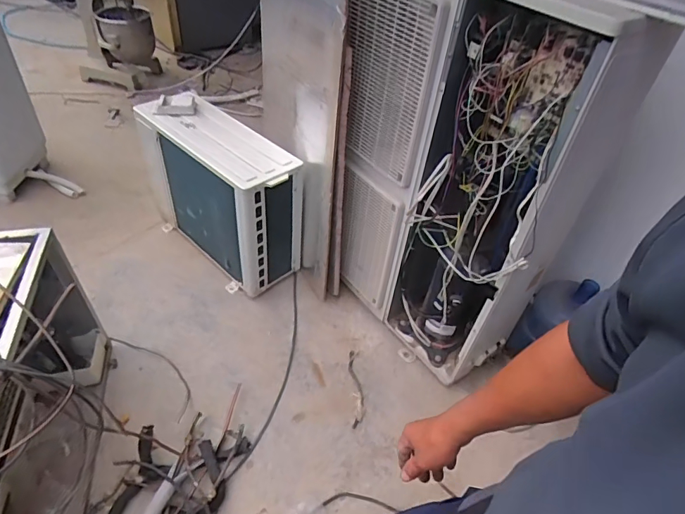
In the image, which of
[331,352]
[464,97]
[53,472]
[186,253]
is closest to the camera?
[464,97]

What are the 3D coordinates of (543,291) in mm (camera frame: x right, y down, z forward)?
(697, 118, 1546)

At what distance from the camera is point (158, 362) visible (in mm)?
1635

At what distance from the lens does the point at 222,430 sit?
1.46 metres

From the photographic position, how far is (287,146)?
175.7 cm

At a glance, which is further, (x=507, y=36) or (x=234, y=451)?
(x=234, y=451)

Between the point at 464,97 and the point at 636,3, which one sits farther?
the point at 464,97

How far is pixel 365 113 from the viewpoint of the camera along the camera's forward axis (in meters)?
1.48

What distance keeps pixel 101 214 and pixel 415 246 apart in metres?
1.66

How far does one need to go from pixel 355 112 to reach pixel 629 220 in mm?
1007

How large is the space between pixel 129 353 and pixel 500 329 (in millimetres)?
1360

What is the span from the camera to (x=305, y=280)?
1.91 m

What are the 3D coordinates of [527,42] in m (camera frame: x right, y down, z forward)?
(0.391, -0.453, 0.943)

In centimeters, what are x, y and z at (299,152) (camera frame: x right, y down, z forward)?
(-15.9, -38.6, 165.0)

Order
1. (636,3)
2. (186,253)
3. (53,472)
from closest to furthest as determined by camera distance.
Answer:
1. (636,3)
2. (53,472)
3. (186,253)

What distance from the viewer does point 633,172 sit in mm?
1398

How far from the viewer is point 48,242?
121.8cm

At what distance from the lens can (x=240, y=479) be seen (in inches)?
53.09

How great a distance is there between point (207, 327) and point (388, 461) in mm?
856

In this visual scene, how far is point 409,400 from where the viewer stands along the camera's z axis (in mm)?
1582

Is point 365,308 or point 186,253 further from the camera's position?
point 186,253

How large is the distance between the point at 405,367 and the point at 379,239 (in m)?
0.49

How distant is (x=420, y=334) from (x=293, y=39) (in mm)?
1156
